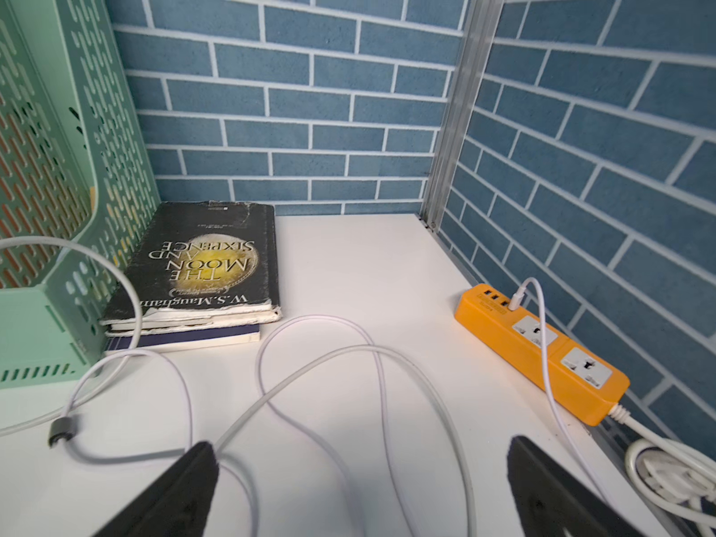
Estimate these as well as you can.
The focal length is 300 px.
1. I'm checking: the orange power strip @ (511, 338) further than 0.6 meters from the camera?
no
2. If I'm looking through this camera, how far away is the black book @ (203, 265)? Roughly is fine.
Relative to the camera, the black book @ (203, 265) sits at a depth of 0.33 meters.
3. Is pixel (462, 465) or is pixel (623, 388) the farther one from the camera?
In this photo, of pixel (462, 465) and pixel (623, 388), the more distant one is pixel (623, 388).
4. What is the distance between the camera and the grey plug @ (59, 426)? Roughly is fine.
The camera sees the grey plug @ (59, 426) at a depth of 0.21 meters.
